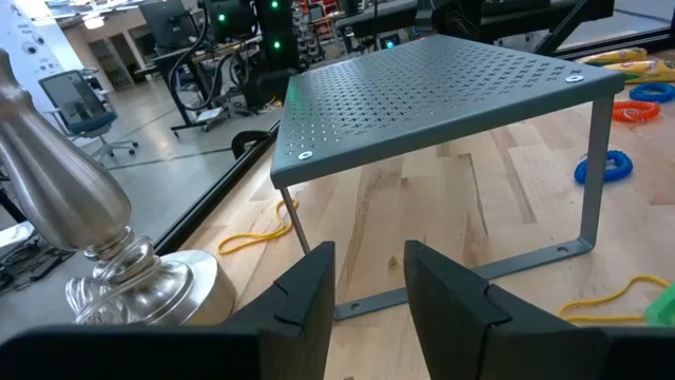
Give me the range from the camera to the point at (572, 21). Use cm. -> The point at (572, 21) sits about 58.1 centimeters away.
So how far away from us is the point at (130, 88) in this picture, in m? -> Roughly 4.823 meters from the viewpoint.
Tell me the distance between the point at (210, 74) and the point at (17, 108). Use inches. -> Somewhere around 193.5 inches.
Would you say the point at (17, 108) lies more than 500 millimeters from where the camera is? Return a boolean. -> False
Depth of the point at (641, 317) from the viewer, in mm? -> I'd say 211 millimeters.
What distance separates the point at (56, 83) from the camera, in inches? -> I'd say 135.0 inches.
